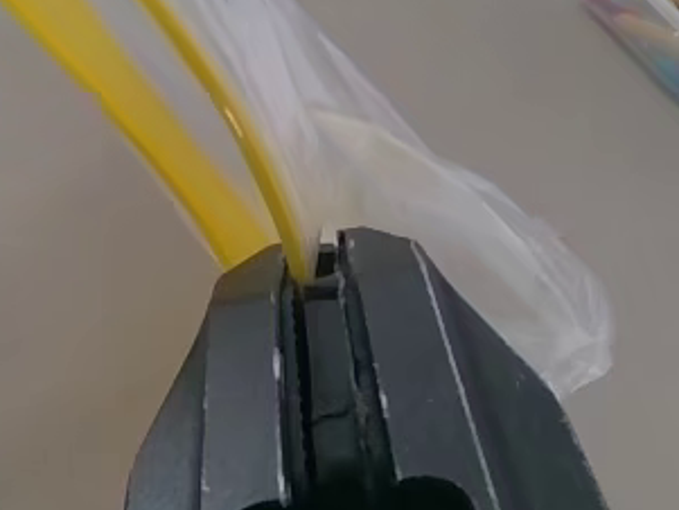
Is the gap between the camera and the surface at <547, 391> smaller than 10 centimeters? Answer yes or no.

Yes

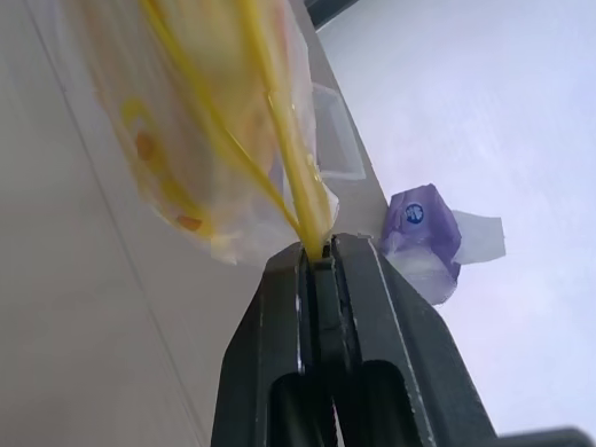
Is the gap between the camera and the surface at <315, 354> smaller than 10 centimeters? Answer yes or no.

Yes

